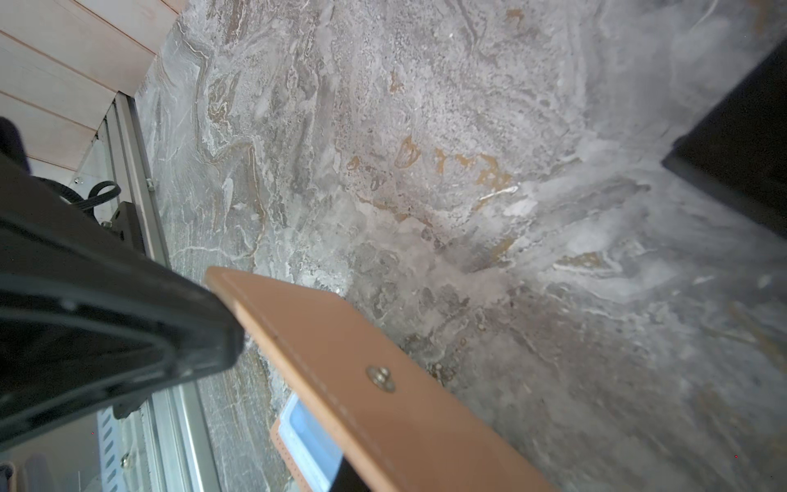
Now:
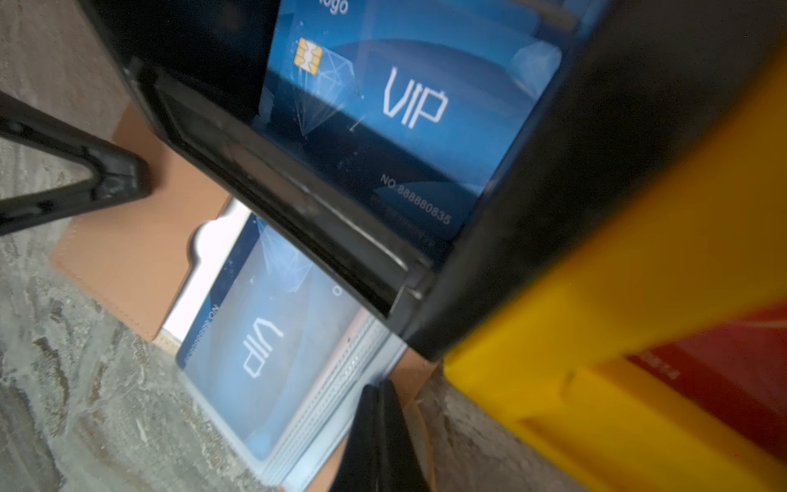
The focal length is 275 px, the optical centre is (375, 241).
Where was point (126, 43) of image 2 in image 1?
moved
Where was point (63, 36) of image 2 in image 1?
[385, 21]
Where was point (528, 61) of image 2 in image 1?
out of view
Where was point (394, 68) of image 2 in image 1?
out of view
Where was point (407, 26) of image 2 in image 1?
out of view
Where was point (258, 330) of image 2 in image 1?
out of view
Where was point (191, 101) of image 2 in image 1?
moved
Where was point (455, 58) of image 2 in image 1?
out of view
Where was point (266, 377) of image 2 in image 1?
out of view
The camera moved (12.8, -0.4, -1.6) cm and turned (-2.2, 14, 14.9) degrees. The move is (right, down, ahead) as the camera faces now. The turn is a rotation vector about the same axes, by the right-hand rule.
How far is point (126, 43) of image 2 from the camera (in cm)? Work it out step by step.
In image 1: it moved, so can't triangulate
Depth: about 7.4 cm
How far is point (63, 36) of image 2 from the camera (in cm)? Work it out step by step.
In image 1: (385, 21)
Lens distortion: small, but non-square pixels can throw off triangulation
Depth: about 17.1 cm
